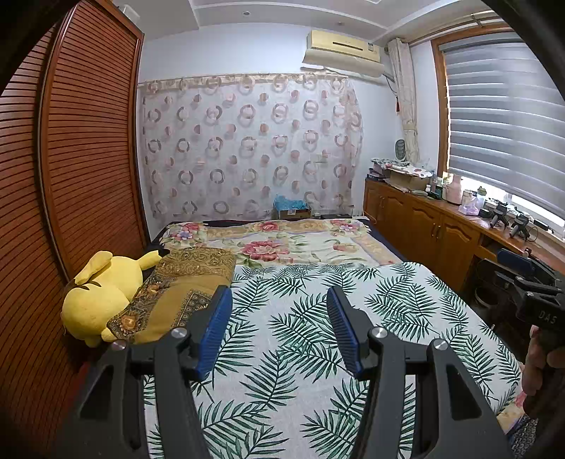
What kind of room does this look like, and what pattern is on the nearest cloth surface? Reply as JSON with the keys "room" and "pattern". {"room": "bedroom", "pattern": "green palm leaves on white"}
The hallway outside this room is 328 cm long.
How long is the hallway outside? 328 cm
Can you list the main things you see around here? There is a yellow plush toy, a gold and brown patterned cloth, a leaf-print sheet, slatted wooden doors, wooden cabinets, curtains, a window blind and an air conditioner.
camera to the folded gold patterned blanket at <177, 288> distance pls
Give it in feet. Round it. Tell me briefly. The distance between the lens and the folded gold patterned blanket at <177, 288> is 1ft.
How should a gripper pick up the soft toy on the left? Close gently around its soft body and lift slowly, so the plush isn't squashed or pulled.
